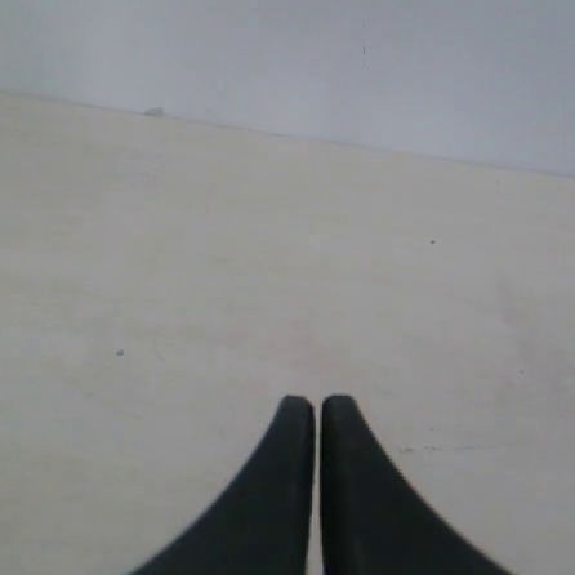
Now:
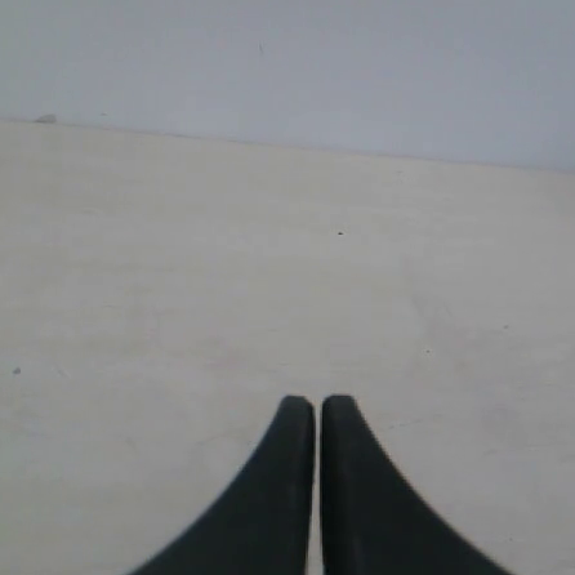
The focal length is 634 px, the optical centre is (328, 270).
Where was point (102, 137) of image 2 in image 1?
[204, 132]
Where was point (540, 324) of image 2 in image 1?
out of view
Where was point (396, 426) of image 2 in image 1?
[481, 444]
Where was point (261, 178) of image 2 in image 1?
[354, 181]
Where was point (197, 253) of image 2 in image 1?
[289, 252]
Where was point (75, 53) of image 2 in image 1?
[186, 51]
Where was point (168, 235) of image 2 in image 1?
[262, 232]
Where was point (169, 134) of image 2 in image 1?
[267, 133]
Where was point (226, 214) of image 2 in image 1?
[318, 215]
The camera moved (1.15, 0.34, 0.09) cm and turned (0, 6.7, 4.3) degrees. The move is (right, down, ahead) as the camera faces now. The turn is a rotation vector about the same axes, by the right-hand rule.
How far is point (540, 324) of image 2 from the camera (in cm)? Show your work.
Same point in image 1: out of view, so can't triangulate
Depth ≈ 46.7 cm
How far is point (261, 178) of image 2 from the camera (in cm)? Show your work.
Same point in image 1: (354, 181)
Lens distortion: small
Without the rotation = (354, 181) rotated by (0, -6.7, -4.3) degrees = (273, 182)
Shift in x = 273 − 261 = 12 px
Pixels from centre = 273 − 328 = -55 px
Depth = (focal length × move right − pixels from centre × move ahead) ÷ shift = (634 × 1.15 − (-55) × 0.09) ÷ 12 = (729.1 − (-4.95)) ÷ 12 = 734.05 ÷ 12 = 61.2 cm
